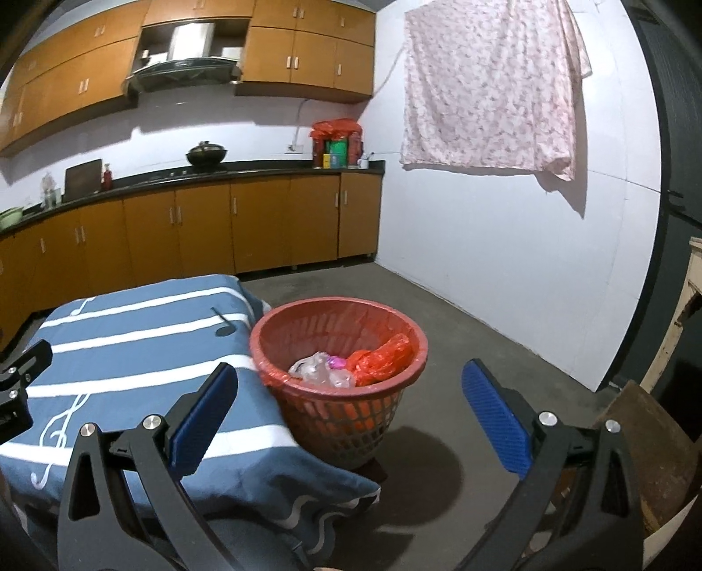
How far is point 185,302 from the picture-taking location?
0.477 metres

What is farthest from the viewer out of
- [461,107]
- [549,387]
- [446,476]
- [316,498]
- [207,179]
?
[207,179]

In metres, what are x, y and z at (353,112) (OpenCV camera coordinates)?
(0.025, -1.629, 2.176)

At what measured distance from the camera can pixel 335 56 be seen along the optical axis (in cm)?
158.9

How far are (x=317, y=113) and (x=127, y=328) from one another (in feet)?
7.739

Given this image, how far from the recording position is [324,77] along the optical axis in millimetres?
1643

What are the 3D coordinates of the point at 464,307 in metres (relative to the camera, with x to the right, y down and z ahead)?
(0.684, 0.126, 1.530)

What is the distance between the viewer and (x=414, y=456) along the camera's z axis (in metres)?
0.683

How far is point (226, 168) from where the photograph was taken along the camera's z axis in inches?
73.29

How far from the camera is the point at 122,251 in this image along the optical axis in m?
1.274

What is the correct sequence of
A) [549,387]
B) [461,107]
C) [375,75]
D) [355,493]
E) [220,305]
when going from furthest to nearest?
1. [375,75]
2. [461,107]
3. [549,387]
4. [220,305]
5. [355,493]

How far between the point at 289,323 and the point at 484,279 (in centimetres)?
123.0

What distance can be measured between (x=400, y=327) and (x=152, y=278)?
1.717 m

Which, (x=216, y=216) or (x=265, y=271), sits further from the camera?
(x=265, y=271)

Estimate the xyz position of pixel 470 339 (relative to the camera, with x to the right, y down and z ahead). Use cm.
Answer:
(61.2, 27.2, 127.7)

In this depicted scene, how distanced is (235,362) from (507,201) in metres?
1.343

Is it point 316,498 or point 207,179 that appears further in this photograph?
point 207,179

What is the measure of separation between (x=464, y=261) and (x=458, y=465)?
1133mm

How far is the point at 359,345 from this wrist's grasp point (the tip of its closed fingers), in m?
0.434

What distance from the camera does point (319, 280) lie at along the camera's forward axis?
1.888 metres

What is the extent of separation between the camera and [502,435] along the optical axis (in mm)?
71

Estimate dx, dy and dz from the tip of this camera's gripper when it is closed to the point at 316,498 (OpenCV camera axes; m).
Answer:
(-0.042, 0.218, 0.121)

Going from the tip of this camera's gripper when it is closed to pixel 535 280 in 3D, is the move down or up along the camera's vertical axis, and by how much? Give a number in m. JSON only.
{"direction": "up", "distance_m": 0.062}

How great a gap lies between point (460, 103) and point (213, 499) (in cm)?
176.4

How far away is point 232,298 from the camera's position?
0.517 m

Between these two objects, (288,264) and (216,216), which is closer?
(216,216)

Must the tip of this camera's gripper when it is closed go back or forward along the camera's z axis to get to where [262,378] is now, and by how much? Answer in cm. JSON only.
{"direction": "forward", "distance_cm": 19.5}
